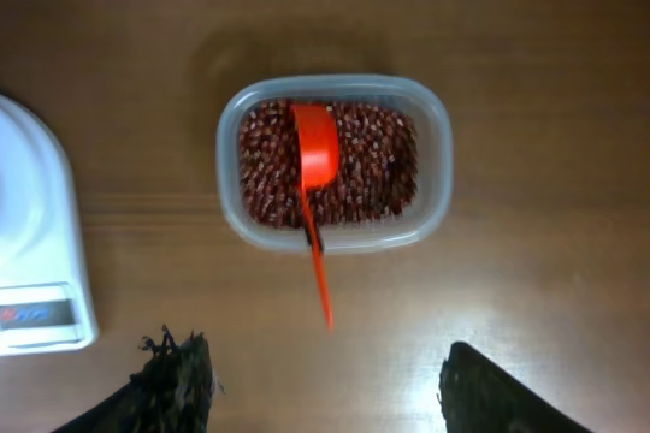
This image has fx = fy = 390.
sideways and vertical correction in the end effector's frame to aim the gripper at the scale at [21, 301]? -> Left by 261mm, down by 128mm.
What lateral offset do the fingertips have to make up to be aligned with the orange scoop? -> Left by 11mm.
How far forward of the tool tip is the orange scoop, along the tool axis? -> Approx. 189mm.
